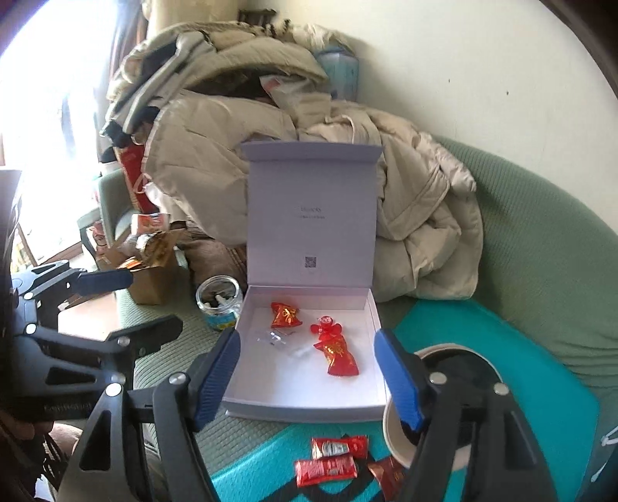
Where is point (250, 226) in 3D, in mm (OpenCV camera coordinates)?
(-96, -70, 399)

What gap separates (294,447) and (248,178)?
42.2 cm

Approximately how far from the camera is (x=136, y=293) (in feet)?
1.35

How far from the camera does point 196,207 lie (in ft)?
1.17

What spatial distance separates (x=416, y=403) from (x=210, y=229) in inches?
15.60

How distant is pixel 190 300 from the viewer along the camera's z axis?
0.46 m

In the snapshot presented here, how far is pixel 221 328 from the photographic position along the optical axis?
1.257ft

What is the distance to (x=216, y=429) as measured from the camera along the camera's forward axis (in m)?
0.26

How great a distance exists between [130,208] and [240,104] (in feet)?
2.55

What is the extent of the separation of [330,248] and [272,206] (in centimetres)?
12.2

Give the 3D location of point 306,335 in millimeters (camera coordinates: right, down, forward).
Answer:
(1, 117, 397)

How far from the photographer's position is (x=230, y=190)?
1.225 ft

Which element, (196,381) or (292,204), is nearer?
(196,381)

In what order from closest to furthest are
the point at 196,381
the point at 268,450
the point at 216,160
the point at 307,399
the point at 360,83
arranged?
the point at 196,381 < the point at 268,450 < the point at 307,399 < the point at 216,160 < the point at 360,83

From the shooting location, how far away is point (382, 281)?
0.42m

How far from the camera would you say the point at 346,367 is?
329 mm

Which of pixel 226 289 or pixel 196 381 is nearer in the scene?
pixel 196 381
